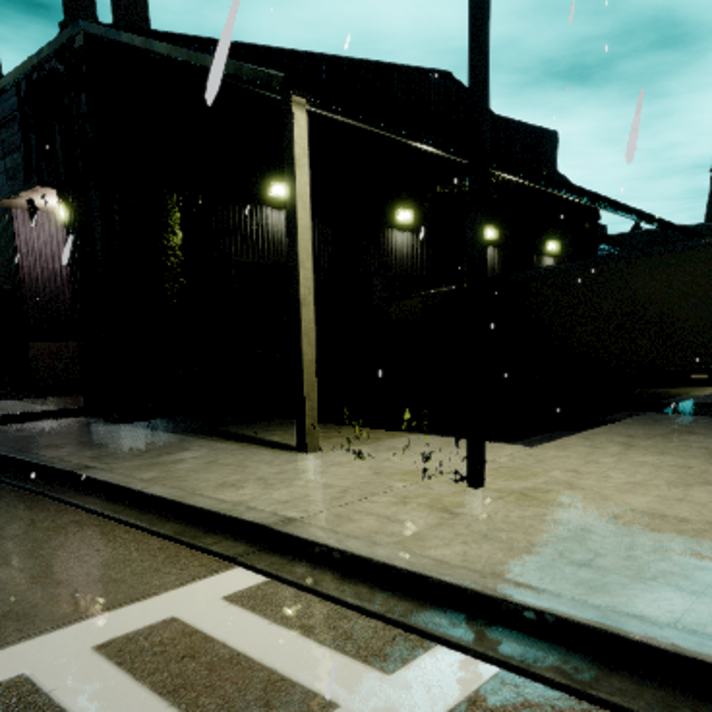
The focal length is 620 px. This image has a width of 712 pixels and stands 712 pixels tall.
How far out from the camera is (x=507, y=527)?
18.9 feet

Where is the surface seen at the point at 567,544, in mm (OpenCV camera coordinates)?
(1904, 1705, 5216)

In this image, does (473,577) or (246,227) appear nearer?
(473,577)

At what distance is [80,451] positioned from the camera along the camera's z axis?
34.4 ft

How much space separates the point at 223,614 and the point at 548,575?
257cm

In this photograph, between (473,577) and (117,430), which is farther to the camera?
(117,430)

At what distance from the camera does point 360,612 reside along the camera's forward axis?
4582mm

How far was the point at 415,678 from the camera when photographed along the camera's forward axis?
3.65 metres

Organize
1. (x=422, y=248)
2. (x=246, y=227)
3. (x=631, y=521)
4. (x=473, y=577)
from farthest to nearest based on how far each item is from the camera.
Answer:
(x=422, y=248), (x=246, y=227), (x=631, y=521), (x=473, y=577)

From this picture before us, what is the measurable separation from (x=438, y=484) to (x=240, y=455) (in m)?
3.59

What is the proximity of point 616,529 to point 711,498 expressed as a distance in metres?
1.78

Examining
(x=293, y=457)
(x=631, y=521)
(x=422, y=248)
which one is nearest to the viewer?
(x=631, y=521)

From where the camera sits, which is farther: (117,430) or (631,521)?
(117,430)

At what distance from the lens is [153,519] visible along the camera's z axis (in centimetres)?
709

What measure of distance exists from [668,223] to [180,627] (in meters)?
21.2

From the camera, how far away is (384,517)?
246 inches

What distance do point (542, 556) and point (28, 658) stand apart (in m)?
3.92

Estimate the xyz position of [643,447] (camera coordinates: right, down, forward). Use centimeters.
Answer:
(466, 152, 954)

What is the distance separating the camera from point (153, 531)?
6.72 metres

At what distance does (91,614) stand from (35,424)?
10.3 metres

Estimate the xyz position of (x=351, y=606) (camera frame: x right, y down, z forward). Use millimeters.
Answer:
(-30, 1993, 4655)

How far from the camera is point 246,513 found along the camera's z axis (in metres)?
6.44

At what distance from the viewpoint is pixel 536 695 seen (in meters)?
3.38
